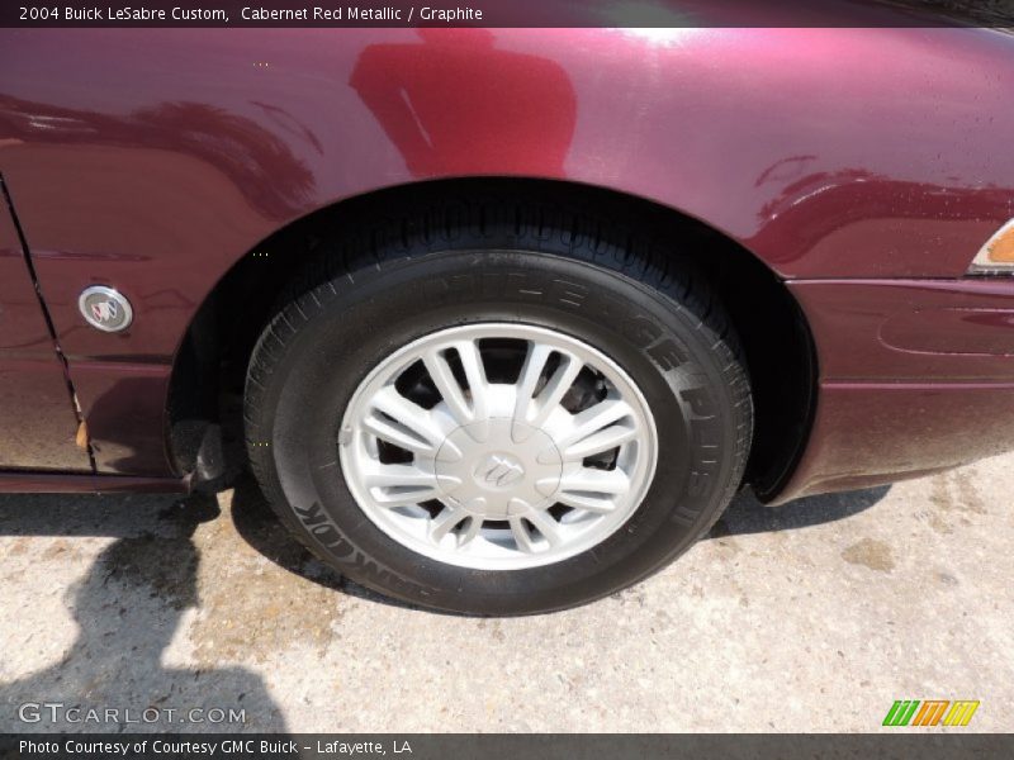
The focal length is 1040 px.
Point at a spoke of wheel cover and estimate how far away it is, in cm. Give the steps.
Pixel: (474, 383)
Opposite edges: (468, 341), (484, 438)
Size in pixels = √((484 − 468)² + (438 − 341)²) = 98 px
Actual size ≈ 13.1 cm
Depth = focal length × actual size ÷ size in pixels = 1040 × 13.1 ÷ 98 = 139.0 cm
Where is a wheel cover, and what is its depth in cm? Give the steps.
Pixel: (498, 447)
Opposite edges: (339, 445), (655, 447)
Size in pixels = √((655 − 339)² + (447 − 445)²) = 316 px
Actual size ≈ 44.0 cm
Depth = focal length × actual size ÷ size in pixels = 1040 × 44.0 ÷ 316 = 144.8 cm
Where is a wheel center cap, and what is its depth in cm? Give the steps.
Pixel: (498, 468)
Opposite edges: (435, 465), (560, 471)
Size in pixels = √((560 − 435)² + (471 − 465)²) = 125 px
Actual size ≈ 17.5 cm
Depth = focal length × actual size ÷ size in pixels = 1040 × 17.5 ÷ 125 = 145.6 cm
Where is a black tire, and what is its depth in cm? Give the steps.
Pixel: (500, 286)
Opposite edges: (249, 381), (747, 385)
Size in pixels = √((747 − 249)² + (385 − 381)²) = 498 px
Actual size ≈ 64.0 cm
Depth = focal length × actual size ÷ size in pixels = 1040 × 64.0 ÷ 498 = 133.7 cm
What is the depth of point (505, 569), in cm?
152.7
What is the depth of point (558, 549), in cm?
151.9
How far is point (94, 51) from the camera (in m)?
1.155
